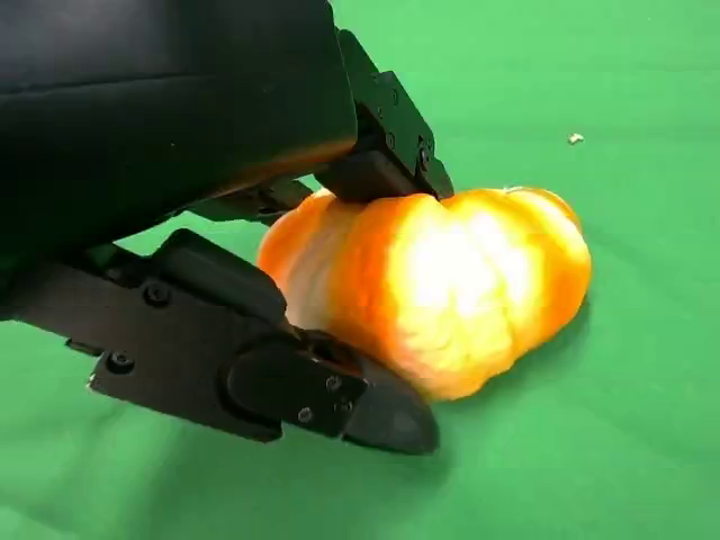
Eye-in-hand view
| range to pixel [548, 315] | 5 in |
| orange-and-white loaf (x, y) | [450, 287] |
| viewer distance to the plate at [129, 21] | no plate in this image |
